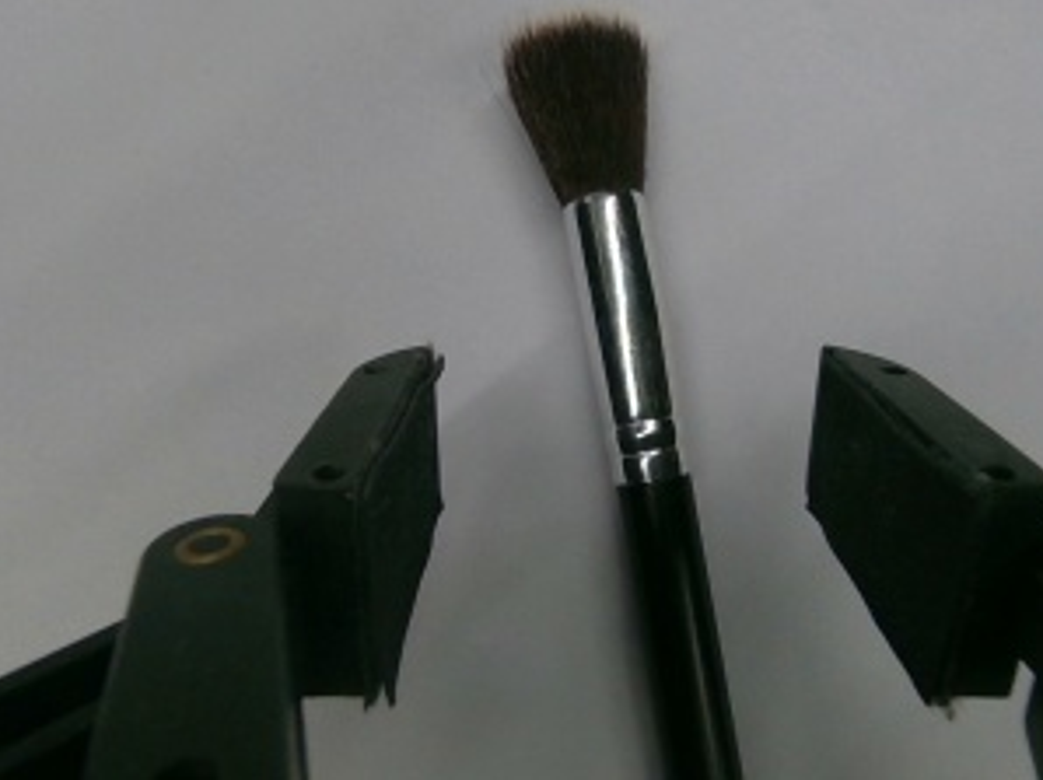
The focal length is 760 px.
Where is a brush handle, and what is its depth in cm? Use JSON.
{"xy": [677, 617], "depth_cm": 11.6}
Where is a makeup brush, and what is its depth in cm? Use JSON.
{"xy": [579, 54], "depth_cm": 12.6}
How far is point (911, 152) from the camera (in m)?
0.133
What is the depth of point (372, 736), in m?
0.122
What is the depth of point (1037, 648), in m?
0.067
